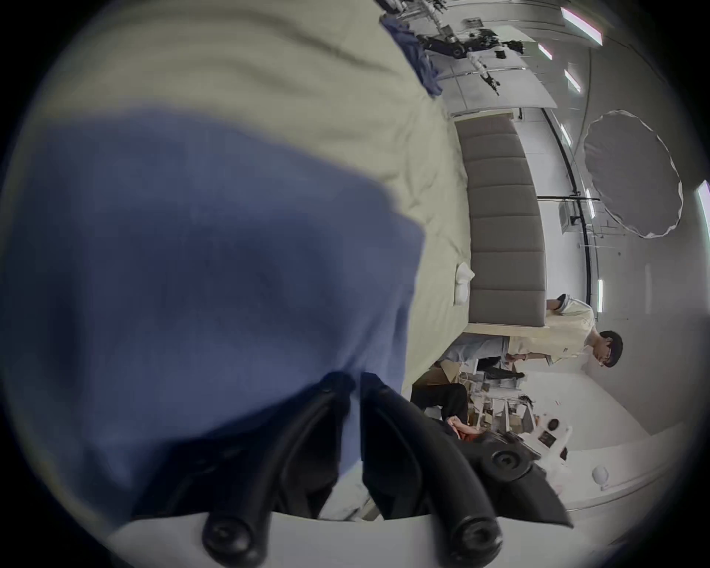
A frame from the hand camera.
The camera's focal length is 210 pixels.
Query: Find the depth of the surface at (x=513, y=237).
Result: It's about 72 centimeters away.
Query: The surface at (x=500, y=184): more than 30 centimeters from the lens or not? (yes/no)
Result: Yes.
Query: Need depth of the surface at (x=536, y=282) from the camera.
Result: 66 centimeters.
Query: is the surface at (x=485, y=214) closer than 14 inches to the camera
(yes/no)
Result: No.
